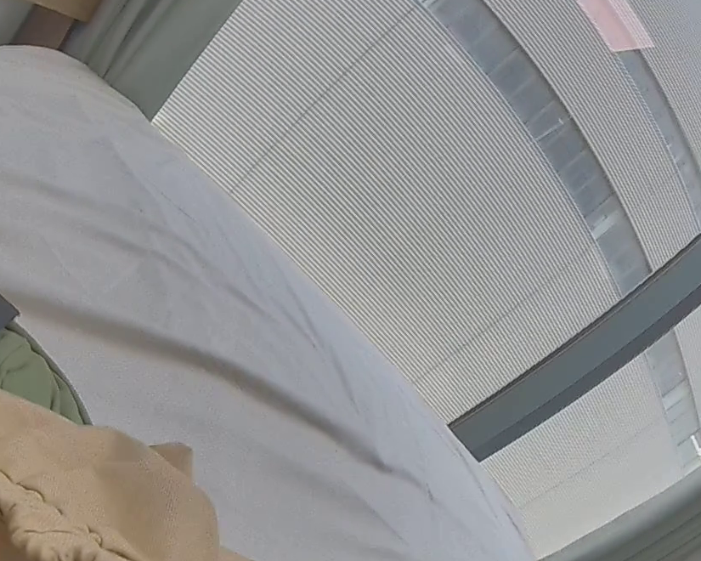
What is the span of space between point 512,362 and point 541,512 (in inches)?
25.09

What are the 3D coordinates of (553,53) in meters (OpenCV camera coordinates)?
(0.555, -0.609, 1.157)

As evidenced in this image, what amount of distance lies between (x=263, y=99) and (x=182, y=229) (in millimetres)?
606

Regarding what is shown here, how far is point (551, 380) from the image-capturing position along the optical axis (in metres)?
1.390

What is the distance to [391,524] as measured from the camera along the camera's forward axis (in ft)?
1.720

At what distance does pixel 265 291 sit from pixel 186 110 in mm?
625

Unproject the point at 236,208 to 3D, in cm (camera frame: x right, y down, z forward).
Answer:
(-24.9, -16.8, 99.4)

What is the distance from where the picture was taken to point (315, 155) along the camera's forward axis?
116.4 centimetres

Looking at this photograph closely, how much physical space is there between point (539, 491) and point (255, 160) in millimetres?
1466

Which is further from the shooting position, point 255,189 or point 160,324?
point 255,189

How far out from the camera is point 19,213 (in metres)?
0.332

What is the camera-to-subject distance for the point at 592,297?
140.8 centimetres

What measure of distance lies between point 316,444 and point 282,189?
32.19 inches

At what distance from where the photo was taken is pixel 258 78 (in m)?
1.082

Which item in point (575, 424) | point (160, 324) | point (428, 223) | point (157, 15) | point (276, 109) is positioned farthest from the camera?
point (575, 424)

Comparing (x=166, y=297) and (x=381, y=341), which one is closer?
(x=166, y=297)

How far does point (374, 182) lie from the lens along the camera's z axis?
3.964 feet

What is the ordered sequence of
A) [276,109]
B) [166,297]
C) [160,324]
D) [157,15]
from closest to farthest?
[160,324]
[166,297]
[157,15]
[276,109]

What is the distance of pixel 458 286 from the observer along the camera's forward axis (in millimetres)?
1338

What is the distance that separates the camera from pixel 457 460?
3.628ft

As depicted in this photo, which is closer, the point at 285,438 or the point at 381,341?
the point at 285,438

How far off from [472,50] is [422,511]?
1.074 meters

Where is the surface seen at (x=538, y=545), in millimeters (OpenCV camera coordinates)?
(840, 1010, 1610)
